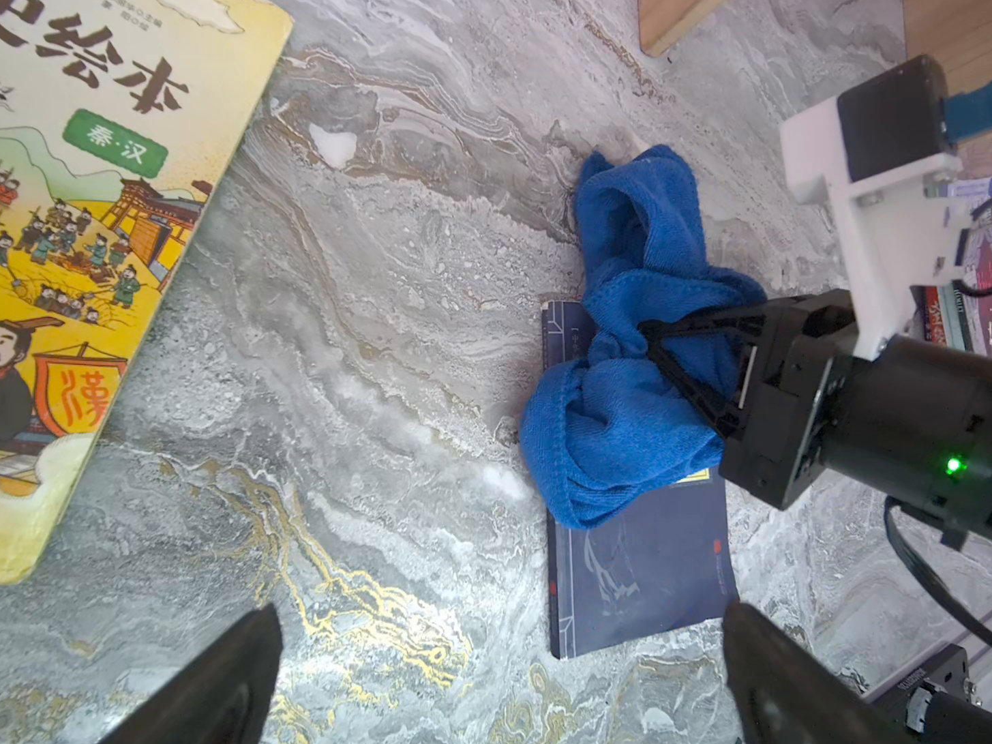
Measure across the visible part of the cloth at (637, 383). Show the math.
Actual size ~ 19.0 cm
Opposite edges: (606, 520), (688, 167)
Apparent size = sqrt((688 - 606)**2 + (520 - 167)**2) = 362 px
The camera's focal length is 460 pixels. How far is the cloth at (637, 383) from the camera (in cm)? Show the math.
Depth = focal length * actual size / apparent size = 460 * 19.0 / 362 = 24.1 cm
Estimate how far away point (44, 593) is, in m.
0.164
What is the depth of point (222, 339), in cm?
19.2
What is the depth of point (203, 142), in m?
0.190
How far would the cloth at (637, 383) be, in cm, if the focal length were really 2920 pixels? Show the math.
Depth = focal length * actual size / apparent size = 2920 * 19.0 / 362 = 153.3 cm
